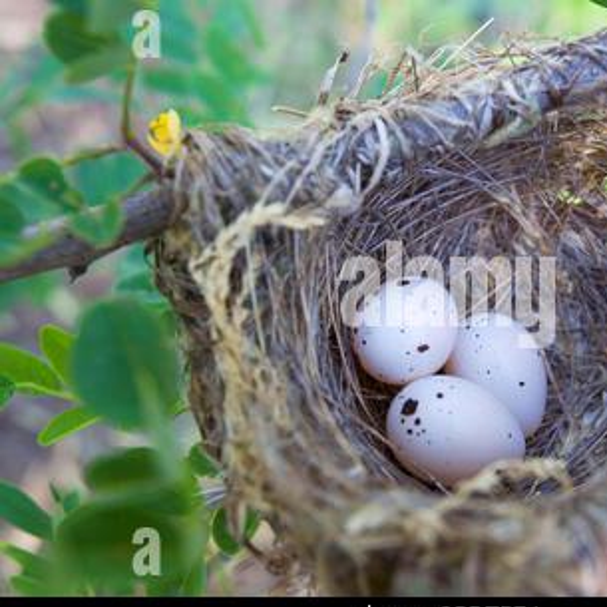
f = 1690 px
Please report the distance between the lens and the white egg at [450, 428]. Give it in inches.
10.7 inches
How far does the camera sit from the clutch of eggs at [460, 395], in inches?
10.9 inches
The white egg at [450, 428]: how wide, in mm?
17 millimetres
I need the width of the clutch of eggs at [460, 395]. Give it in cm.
2.8 centimetres
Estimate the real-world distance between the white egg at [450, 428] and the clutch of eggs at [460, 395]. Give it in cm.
0.8 centimetres
